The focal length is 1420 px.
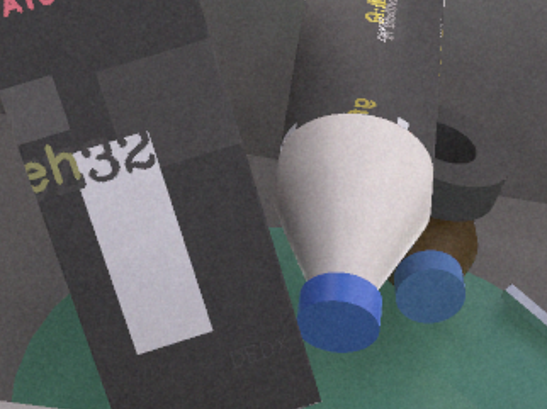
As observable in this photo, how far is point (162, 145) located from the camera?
39.8 cm

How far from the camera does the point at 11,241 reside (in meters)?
0.654

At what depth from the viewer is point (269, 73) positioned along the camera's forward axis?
0.721 metres

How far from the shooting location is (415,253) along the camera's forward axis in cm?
60.8

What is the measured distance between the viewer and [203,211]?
15.89 inches

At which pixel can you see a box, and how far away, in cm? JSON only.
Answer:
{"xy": [133, 145], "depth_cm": 39.7}

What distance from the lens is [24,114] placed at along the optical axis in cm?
39.1

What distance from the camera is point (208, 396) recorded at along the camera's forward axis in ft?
1.370

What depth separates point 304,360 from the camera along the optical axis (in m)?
0.418

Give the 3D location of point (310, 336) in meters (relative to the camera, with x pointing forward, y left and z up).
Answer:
(0.511, -0.013, -0.048)
